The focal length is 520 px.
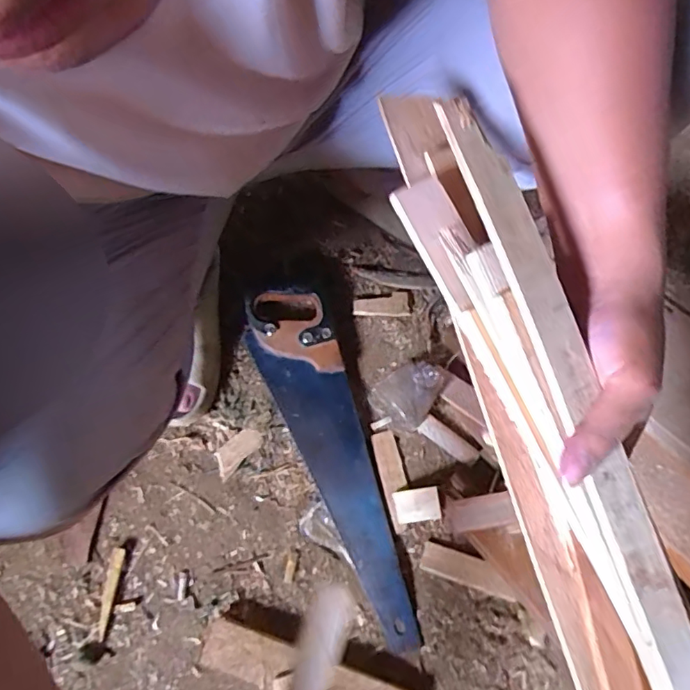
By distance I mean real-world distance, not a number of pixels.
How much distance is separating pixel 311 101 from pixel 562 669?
681 mm

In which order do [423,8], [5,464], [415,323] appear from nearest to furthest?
[5,464] → [423,8] → [415,323]

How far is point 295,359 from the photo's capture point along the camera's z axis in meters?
0.715

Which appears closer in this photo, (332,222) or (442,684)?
(442,684)

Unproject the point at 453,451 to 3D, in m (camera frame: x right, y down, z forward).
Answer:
(0.144, 0.141, 0.693)

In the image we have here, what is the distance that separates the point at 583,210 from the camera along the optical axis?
328 millimetres

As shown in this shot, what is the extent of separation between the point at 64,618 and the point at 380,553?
396mm

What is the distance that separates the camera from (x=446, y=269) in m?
0.333

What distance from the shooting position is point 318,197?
2.649 ft

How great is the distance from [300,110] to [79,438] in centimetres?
28.0

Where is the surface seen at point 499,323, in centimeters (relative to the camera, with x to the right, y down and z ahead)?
(9.4, -1.3, 32.0)

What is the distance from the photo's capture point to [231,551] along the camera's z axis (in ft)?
2.182

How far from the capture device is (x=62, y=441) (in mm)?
310

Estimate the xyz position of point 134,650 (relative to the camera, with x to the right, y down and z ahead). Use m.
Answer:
(-0.255, 0.370, 0.632)

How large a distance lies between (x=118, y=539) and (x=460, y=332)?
0.544 m

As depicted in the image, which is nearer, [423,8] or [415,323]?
[423,8]

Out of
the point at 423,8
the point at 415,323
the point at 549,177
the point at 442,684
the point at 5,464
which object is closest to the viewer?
the point at 5,464

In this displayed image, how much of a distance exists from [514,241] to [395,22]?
9.12 inches

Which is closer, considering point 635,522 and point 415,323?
point 635,522

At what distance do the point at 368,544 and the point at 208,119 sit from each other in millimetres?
541

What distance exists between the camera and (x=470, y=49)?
15.56 inches

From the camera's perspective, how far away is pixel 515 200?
312 mm

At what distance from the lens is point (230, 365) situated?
72.5cm
